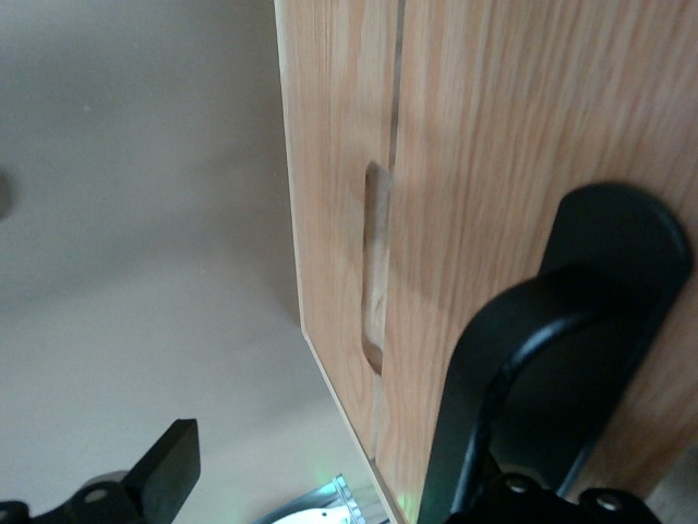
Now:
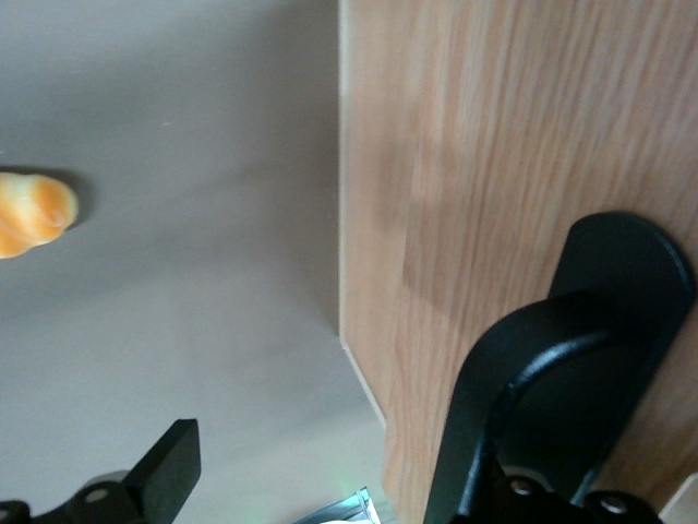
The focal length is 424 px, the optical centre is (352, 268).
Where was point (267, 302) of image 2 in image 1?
[221, 296]
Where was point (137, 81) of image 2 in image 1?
[49, 65]
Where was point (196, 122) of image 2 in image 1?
[123, 109]
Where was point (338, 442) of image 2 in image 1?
[310, 431]
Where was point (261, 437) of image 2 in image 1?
[229, 431]
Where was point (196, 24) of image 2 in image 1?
out of view
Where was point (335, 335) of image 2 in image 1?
[296, 326]
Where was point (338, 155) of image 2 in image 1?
[283, 139]
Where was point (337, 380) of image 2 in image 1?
[303, 370]
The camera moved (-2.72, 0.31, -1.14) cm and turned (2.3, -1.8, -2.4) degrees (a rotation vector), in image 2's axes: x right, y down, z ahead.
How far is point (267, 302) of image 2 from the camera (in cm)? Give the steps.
Same point in image 1: (221, 296)
Lens distortion: small
Without the rotation = (221, 296) rotated by (-2.3, 1.8, 2.4) degrees = (234, 308)
Disparity in x = 234 - 267 = -33 px
Pixels from centre = 234 - 352 = -118 px
Depth = (focal length × move right - pixels from centre × move ahead) / disparity = (424 × (-2.72) - (-118) × (-1.14)) / (-33) = (-1153.28 - 134.52) / (-33) = -1287.8 / (-33) = 39.0 cm
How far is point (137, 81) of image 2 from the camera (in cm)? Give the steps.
Same point in image 1: (49, 65)
Lens distortion: small
Without the rotation = (49, 65) rotated by (-2.3, 1.8, 2.4) degrees = (82, 78)
Disparity in x = 82 - 137 = -55 px
Pixels from centre = 82 - 352 = -270 px
Depth = (focal length × move right - pixels from centre × move ahead) / disparity = (424 × (-2.72) - (-270) × (-1.14)) / (-55) = (-1153.28 - 307.8) / (-55) = -1461.08 / (-55) = 26.6 cm
